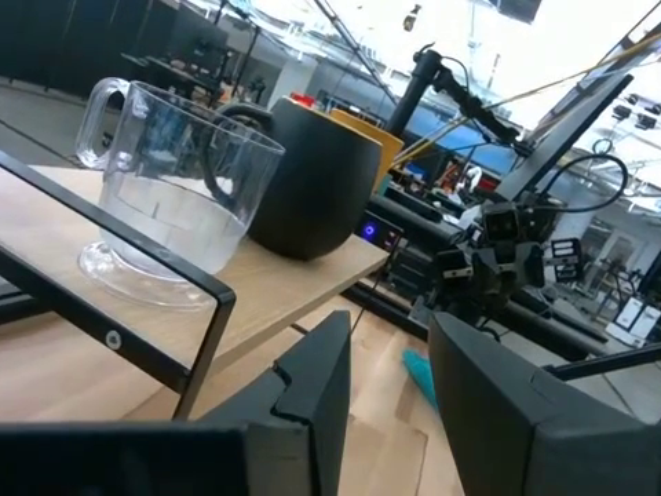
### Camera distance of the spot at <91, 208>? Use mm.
178

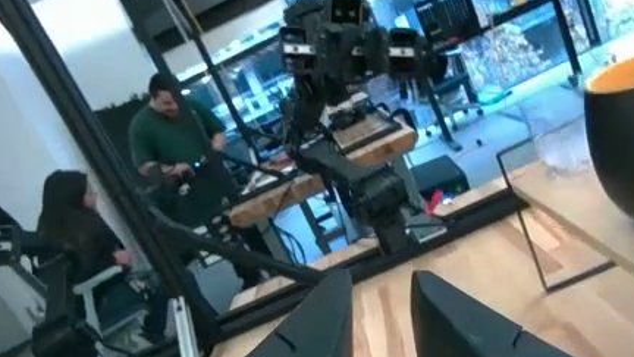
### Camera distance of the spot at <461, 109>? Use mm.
4021

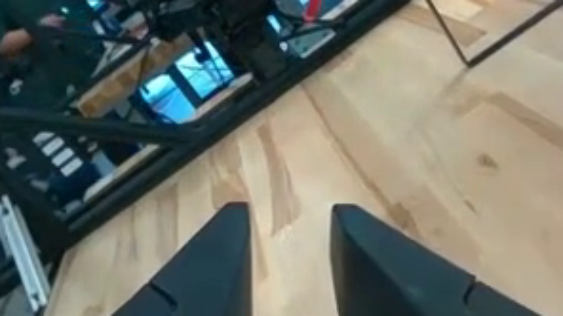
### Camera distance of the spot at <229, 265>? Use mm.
79

